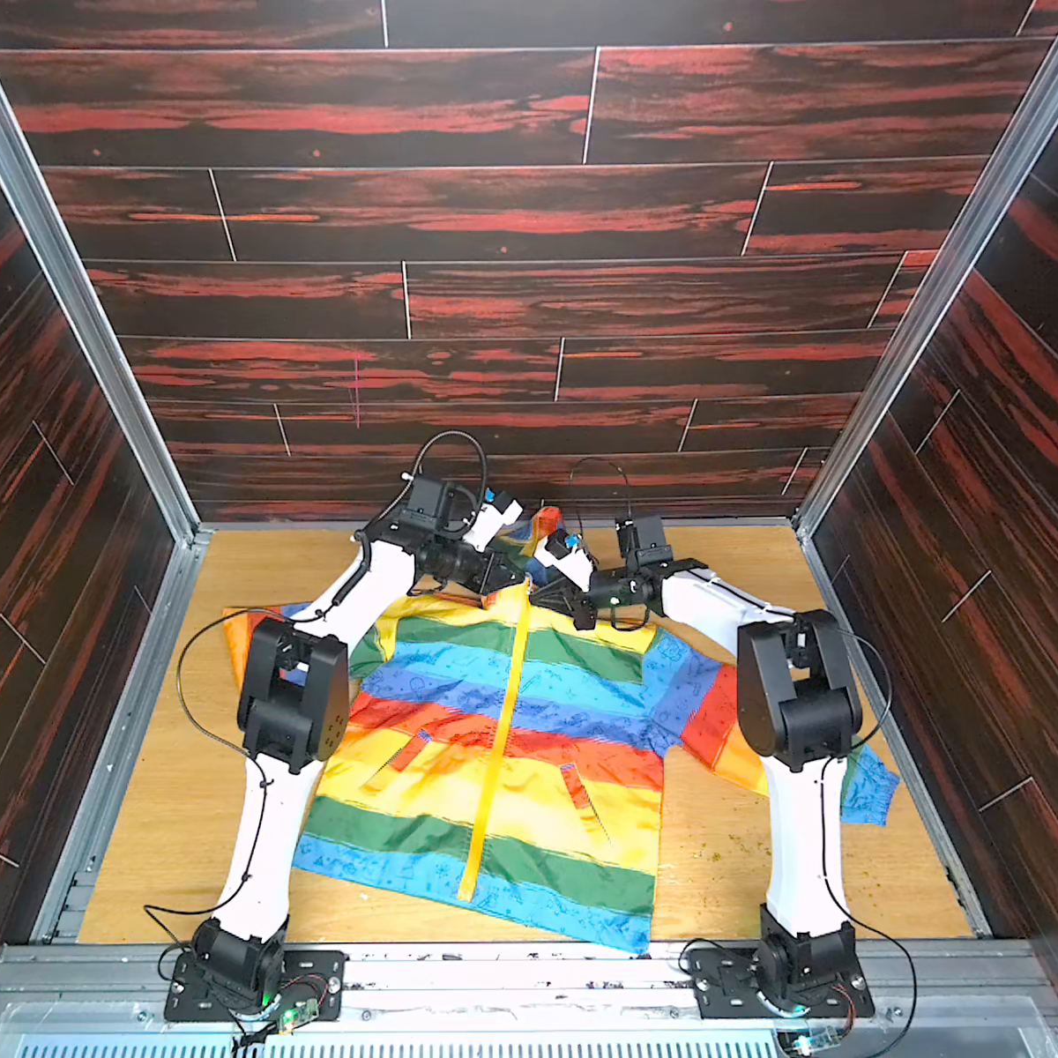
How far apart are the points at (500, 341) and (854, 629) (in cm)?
78.6
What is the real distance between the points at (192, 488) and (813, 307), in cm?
105.6
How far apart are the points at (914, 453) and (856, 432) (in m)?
0.126
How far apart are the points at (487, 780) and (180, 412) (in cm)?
76.3
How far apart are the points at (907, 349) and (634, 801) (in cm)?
77.4
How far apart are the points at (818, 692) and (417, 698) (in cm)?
56.9
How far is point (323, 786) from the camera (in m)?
0.908
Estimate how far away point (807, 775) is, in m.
0.604
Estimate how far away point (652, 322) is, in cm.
92.6
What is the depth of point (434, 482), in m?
0.827
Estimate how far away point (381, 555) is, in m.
0.743
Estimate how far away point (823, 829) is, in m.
0.619
